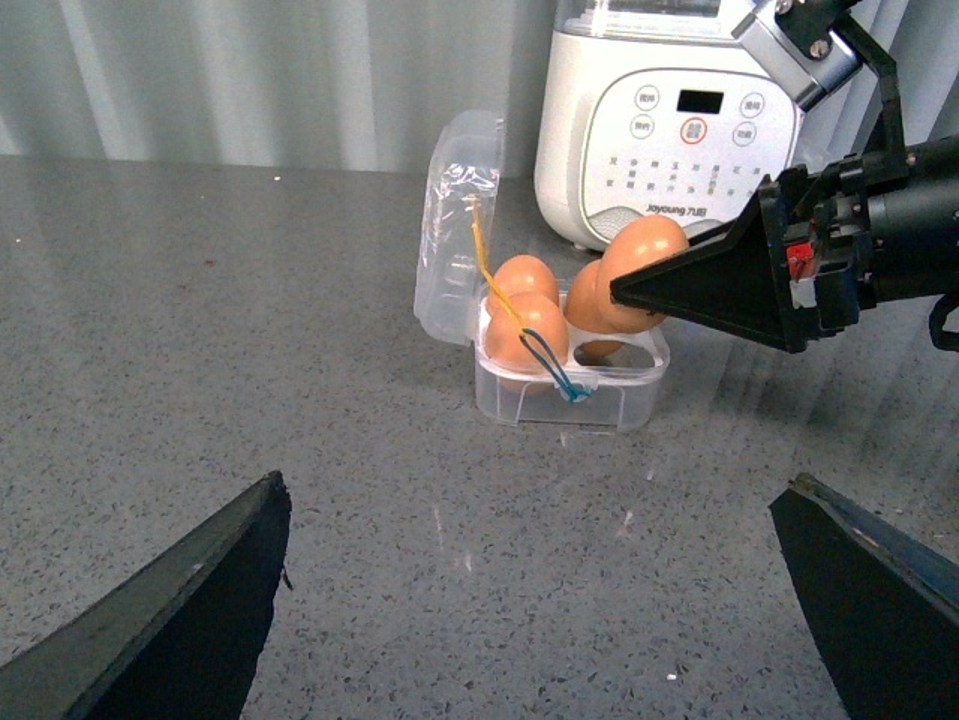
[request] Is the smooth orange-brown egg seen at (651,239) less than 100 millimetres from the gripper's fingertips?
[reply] no
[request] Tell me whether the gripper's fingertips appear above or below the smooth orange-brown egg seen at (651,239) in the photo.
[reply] below
